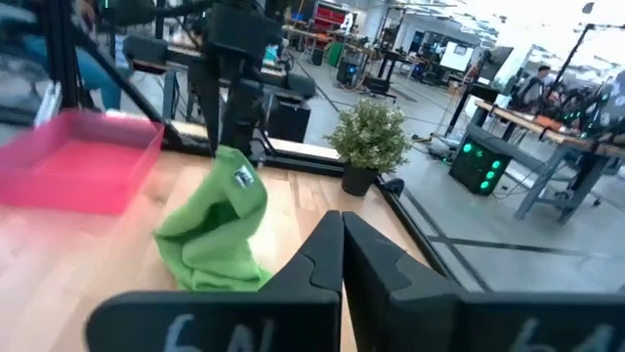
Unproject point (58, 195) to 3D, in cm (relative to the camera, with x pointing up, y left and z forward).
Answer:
(-2.8, 37.2, 46.1)

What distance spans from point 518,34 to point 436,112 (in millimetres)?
1517

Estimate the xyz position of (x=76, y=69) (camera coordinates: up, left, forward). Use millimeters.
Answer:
(207, 459, 614)

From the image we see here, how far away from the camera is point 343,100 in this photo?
4755 mm

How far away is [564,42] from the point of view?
3289mm

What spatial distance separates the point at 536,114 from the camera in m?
3.11

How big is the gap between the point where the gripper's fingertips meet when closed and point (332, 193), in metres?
0.64

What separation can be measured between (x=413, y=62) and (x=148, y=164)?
5.13 meters

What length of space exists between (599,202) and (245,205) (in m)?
5.37

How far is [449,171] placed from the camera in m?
3.75

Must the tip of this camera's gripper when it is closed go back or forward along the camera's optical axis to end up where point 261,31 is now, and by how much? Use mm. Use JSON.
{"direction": "forward", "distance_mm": 199}

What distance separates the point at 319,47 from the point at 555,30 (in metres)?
3.13

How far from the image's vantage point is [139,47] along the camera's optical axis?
29.3cm

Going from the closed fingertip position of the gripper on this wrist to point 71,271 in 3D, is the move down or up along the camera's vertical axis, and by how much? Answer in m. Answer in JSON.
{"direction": "down", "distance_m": 0.099}

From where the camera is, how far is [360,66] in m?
5.14

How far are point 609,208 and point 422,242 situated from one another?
16.289ft

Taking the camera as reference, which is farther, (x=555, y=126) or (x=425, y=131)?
(x=425, y=131)

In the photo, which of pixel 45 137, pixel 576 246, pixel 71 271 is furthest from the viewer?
pixel 576 246

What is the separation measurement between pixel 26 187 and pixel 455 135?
485.7 centimetres

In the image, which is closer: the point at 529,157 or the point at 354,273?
the point at 354,273

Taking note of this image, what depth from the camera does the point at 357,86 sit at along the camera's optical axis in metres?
5.14

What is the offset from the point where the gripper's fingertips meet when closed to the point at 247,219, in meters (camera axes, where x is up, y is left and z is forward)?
(-0.029, 0.080, 0.239)

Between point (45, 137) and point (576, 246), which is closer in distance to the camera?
point (45, 137)

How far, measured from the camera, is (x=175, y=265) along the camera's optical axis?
15.87 inches

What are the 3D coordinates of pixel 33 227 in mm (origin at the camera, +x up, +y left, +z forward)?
(-71, 380, 429)

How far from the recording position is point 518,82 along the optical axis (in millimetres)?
3262

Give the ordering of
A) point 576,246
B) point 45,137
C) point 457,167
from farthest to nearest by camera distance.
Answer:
1. point 457,167
2. point 576,246
3. point 45,137
